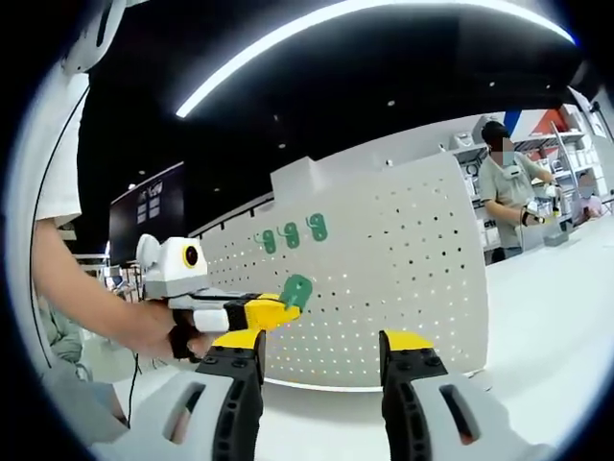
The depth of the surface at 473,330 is 224 mm.
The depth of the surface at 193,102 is 1287 mm.
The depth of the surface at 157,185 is 661 mm.
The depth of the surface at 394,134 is 2560 mm.
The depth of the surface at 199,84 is 1169 mm.
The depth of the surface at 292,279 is 180 mm.
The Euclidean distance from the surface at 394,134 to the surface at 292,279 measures 3038 mm.
